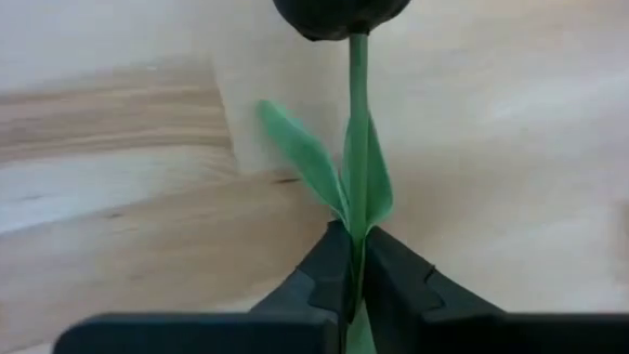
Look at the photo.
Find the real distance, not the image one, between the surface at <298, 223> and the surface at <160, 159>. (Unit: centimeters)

5.1

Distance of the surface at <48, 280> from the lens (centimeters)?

11.9

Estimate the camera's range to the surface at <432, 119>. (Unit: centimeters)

12.5

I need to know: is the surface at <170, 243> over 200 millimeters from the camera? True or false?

false

